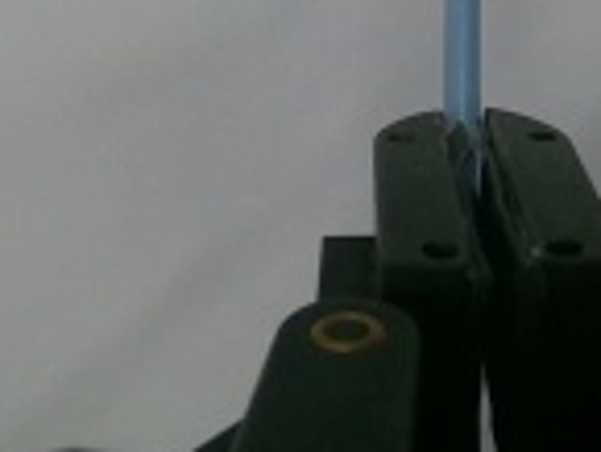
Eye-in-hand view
1. Taking depth into account, what's the distance between point (491,68) and point (250,138), in cm? Number only.
4.4
2. Where along the depth axis is point (250,138), counting from the camera, in cm? Number only.
16.1
3. Point (10,408) is less than 7.2 centimeters from camera, true? Reply YES or NO.
NO.
